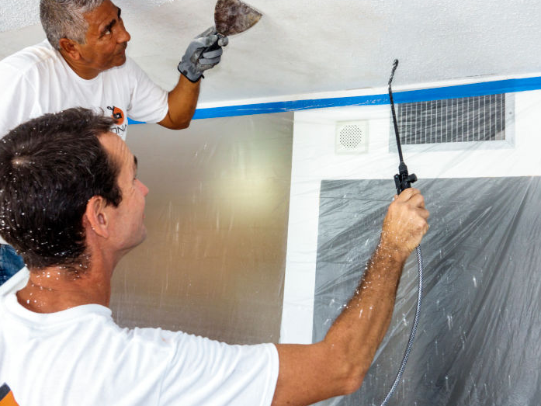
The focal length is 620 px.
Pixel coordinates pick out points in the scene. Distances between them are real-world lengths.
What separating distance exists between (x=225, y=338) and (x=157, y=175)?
29.3 inches

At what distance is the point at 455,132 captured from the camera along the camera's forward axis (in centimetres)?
201

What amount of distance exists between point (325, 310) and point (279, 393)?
1.12 meters

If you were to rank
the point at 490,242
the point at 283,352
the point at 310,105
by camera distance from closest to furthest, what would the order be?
the point at 283,352
the point at 490,242
the point at 310,105

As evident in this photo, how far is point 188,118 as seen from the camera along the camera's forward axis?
80.5 inches

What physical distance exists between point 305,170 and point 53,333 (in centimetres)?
141

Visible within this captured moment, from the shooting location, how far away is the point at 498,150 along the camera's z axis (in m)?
1.92

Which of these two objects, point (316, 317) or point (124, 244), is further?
point (316, 317)

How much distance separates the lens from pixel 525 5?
5.10 feet

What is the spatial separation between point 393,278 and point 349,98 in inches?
48.9

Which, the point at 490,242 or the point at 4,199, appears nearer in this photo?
the point at 4,199

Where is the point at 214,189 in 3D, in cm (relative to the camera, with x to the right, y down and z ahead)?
(-22, -6, 243)

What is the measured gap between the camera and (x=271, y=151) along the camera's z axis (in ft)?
7.73

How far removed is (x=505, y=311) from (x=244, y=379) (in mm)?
1074

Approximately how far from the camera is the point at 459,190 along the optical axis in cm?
195

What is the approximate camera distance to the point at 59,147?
1044 millimetres

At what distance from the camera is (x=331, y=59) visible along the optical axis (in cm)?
204

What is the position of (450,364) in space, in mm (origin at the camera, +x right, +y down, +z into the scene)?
(537, 481, 1827)

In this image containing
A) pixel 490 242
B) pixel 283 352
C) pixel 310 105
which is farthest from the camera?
pixel 310 105

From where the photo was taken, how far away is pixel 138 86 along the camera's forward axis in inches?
76.0

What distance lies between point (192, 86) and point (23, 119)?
56 cm

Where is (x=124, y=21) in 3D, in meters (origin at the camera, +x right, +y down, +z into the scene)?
(-0.45, -0.56, 1.92)
